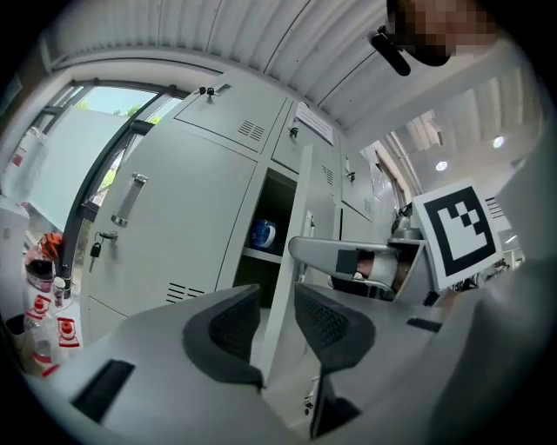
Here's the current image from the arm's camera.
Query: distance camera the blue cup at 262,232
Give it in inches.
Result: ~14.4 inches
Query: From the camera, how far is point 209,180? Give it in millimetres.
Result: ~252 millimetres
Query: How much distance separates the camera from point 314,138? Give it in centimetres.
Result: ~45.9 centimetres
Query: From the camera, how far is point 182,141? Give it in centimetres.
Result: ~23.5 centimetres
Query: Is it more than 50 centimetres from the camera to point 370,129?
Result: Yes
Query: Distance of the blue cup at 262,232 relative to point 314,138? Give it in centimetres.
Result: ~41.7 centimetres
